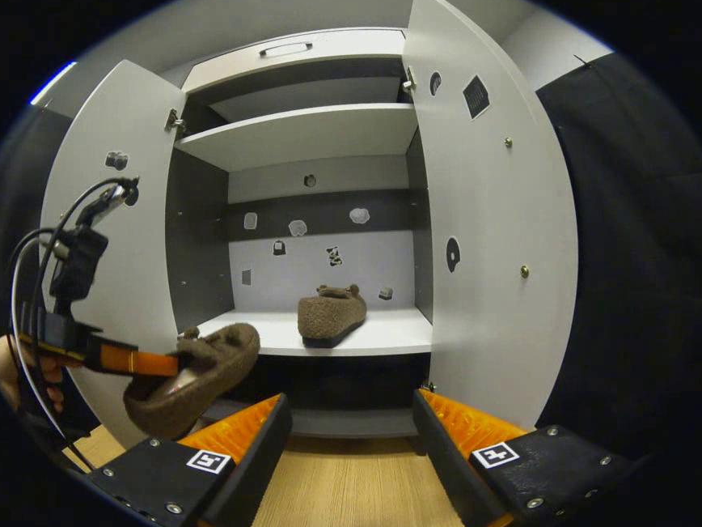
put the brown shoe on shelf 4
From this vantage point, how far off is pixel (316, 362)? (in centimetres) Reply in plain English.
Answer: It's roughly 73.0 centimeters from the lens.
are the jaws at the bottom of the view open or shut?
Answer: they're wide open.
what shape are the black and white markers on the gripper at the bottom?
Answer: they're square.
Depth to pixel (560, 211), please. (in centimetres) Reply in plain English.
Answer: It's roughly 10.8 centimeters from the lens.
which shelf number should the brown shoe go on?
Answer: shelf 4
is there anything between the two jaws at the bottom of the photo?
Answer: no, those two jaws aren't holding anything.
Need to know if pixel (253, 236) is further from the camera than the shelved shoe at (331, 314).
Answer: Yes
